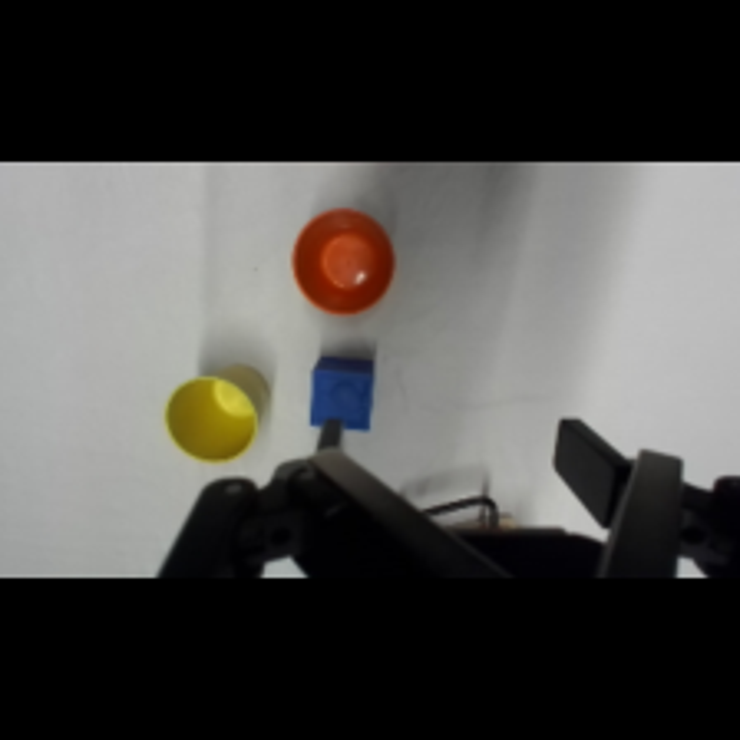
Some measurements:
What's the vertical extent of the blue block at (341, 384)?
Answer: 49 millimeters
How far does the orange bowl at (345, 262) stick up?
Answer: 59 millimeters
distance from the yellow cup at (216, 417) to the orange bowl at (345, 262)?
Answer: 206 millimeters
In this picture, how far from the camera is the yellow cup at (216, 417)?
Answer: 412 millimeters
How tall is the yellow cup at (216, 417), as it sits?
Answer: 81 millimeters
